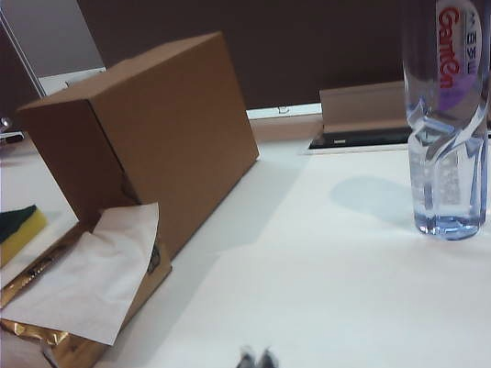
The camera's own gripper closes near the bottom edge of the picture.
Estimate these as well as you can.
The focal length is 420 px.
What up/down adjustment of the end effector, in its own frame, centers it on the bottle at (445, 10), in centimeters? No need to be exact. The gripper's vertical error to the bottle at (445, 10), expressed in its own frame, is 4 cm up.
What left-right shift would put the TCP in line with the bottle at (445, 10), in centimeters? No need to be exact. My estimate is 10 cm right.
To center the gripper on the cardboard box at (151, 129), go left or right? left
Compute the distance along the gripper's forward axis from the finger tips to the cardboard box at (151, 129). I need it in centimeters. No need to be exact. 31 cm.
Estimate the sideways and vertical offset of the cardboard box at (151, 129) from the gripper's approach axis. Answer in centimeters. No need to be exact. It's 14 cm left and 7 cm down in the gripper's frame.
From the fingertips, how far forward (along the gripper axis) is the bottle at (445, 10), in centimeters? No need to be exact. Approx. 23 cm.
